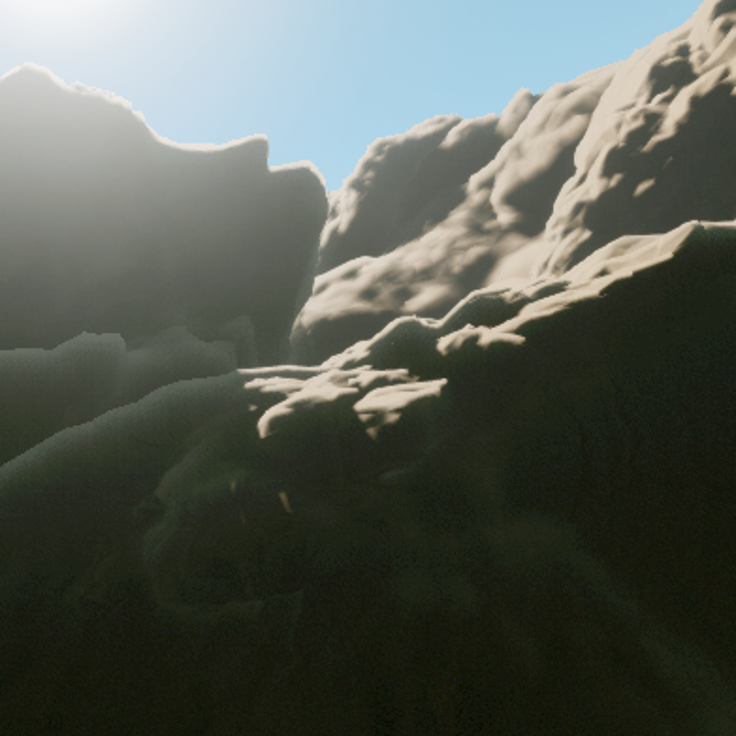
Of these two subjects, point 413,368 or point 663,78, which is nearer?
point 413,368

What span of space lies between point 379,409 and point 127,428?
268 inches

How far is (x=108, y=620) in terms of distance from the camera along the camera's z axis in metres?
13.3

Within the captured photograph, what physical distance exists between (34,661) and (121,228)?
30.5 m

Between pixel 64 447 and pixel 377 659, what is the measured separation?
8.99m

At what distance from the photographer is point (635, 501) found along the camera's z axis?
15860 millimetres

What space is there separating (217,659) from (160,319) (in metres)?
25.0

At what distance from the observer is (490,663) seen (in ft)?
37.6

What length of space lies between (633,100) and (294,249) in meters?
40.8

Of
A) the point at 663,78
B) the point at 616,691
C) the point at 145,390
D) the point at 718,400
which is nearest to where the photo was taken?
the point at 616,691

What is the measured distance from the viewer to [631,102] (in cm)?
6387

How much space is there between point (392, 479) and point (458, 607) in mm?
3608

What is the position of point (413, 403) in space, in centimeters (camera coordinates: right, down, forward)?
(95, 79, 1357)

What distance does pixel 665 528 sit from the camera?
50.4 ft

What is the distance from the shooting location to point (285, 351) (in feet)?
156

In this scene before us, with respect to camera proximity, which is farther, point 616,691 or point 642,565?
point 642,565

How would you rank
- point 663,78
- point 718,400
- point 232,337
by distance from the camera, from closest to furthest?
point 718,400 < point 232,337 < point 663,78

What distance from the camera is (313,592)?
40.0 feet

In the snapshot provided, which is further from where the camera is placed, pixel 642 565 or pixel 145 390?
pixel 145 390

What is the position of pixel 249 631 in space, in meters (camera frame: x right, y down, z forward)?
(-2.56, 5.59, 12.71)

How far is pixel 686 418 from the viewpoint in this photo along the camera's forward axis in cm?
1603

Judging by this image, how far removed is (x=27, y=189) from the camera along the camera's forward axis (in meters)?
32.7

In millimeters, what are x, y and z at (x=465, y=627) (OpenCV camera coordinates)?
(1816, 4970, 11830)
